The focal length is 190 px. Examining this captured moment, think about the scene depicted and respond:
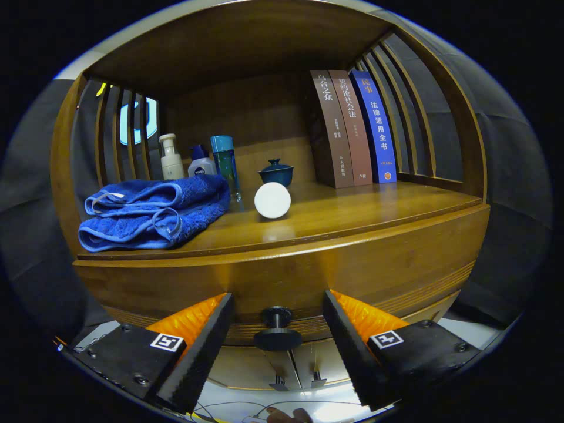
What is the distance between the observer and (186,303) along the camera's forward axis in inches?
5.09

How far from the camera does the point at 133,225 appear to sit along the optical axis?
0.14 m

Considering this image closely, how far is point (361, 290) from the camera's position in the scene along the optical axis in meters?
0.13

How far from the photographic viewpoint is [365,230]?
0.13m

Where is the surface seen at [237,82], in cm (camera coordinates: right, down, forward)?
(-11.7, -40.1, 39.5)

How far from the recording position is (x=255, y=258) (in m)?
0.12

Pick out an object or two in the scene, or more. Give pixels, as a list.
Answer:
- drawer knob [277, 329]

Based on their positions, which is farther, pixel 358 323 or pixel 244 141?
pixel 244 141

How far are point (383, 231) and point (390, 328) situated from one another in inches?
3.15

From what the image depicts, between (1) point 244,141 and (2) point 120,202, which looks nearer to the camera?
(2) point 120,202

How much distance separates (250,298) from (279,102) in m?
0.49

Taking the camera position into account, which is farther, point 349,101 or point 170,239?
point 349,101

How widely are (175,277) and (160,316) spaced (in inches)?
2.91

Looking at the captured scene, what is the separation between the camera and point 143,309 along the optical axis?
0.13m

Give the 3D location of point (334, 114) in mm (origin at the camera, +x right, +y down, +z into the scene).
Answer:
(89, -187, 278)

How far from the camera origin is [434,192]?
19.6 centimetres

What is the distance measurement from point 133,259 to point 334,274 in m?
0.18

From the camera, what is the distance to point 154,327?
71 mm
